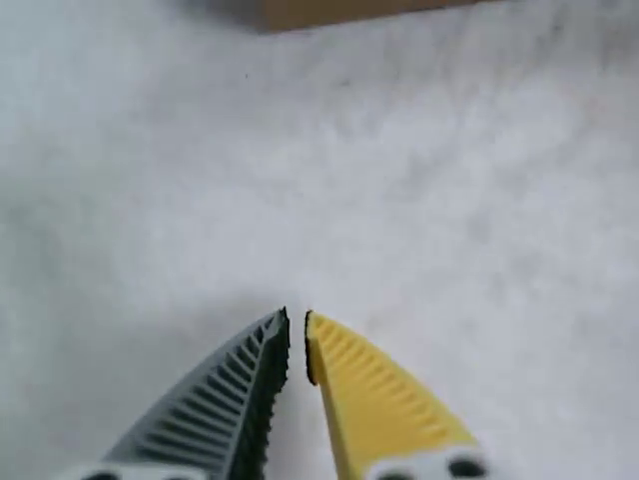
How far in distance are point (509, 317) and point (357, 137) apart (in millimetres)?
80

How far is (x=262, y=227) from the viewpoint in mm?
157

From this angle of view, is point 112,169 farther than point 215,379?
Yes

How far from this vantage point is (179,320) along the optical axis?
152 mm

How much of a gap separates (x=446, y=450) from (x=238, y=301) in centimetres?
8.9

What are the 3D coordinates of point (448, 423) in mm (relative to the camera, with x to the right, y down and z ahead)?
(25, 36, 90)

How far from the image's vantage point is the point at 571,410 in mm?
142

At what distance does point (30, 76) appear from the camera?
0.18 metres

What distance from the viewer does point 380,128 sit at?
0.535 feet

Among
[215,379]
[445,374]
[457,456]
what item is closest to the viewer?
[457,456]

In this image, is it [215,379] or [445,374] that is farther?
[445,374]

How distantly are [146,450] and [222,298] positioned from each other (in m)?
0.07

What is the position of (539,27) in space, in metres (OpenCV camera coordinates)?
(0.082, -0.080, 0.169)

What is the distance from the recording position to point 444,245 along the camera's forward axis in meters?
0.15

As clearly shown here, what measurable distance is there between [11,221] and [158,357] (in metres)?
0.07

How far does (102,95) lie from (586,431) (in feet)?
0.67

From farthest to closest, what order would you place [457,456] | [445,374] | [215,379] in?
[445,374], [215,379], [457,456]

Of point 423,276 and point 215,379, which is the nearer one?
point 215,379

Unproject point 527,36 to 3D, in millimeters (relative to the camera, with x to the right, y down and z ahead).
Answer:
(77, -76, 169)

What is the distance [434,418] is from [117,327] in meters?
0.11

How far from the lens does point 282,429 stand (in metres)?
0.14

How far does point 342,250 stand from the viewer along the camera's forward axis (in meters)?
0.15

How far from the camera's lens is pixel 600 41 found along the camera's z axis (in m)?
0.17
